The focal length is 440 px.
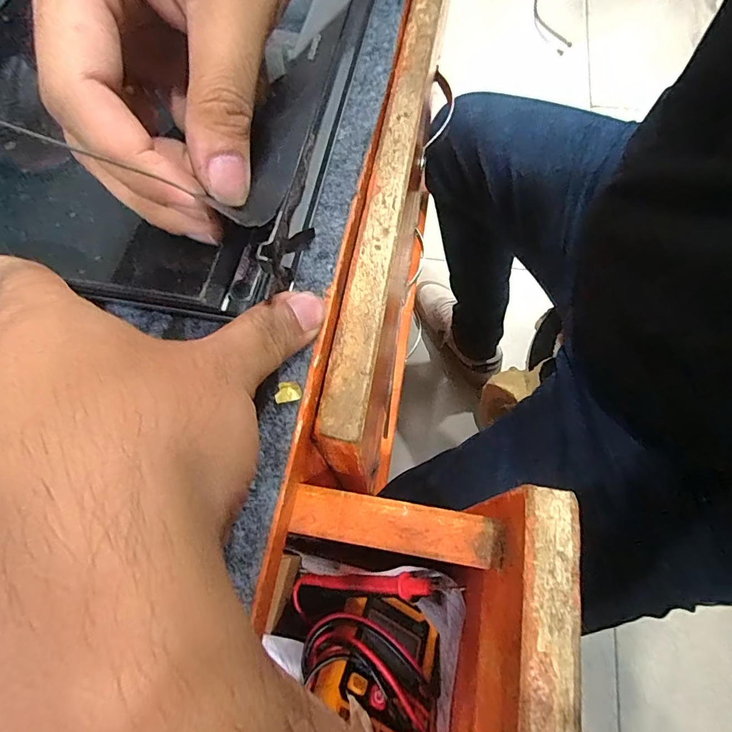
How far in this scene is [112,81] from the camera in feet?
0.421

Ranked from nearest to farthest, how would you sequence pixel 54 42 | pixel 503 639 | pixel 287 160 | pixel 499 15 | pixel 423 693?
pixel 54 42 → pixel 503 639 → pixel 287 160 → pixel 423 693 → pixel 499 15

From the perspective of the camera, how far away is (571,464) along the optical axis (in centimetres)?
35.4

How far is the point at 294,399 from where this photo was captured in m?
0.155

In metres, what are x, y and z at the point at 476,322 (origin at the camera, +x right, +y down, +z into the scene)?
(0.200, -0.079, 0.790)

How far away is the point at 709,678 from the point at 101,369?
1.068m

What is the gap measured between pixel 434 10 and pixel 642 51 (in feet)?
6.124

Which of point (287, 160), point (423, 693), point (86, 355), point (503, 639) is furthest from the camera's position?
point (423, 693)

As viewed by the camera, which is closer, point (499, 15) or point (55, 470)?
point (55, 470)

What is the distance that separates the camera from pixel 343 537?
0.161m

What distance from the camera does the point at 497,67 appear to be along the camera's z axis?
5.755 feet

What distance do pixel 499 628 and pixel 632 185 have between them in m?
0.305

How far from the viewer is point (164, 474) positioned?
7.0cm

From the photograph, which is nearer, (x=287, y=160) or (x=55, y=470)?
(x=55, y=470)

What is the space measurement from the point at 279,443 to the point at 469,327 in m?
0.685

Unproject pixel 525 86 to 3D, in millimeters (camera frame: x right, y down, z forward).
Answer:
(641, -1129, 1756)

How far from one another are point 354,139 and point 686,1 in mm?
2132

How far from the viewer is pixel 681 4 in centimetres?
155.7

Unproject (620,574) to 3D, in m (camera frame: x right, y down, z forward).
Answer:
(0.189, 0.155, 0.324)

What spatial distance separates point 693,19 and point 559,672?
2223 mm

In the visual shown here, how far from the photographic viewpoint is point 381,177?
0.203m

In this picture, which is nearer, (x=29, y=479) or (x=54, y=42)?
(x=29, y=479)

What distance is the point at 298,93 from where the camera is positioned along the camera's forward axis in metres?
0.212
